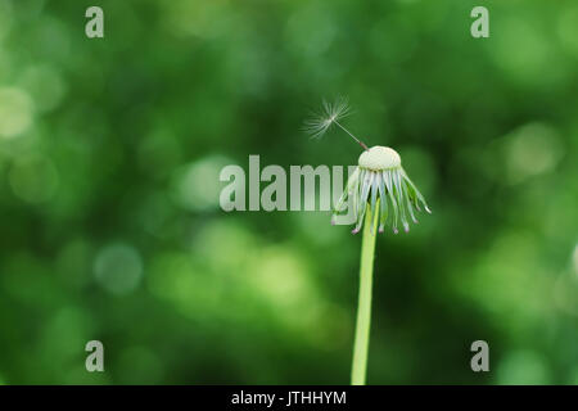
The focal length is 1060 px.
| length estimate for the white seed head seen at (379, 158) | 12 mm |
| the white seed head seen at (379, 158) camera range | 328 mm |
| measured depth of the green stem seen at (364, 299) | 318 mm |
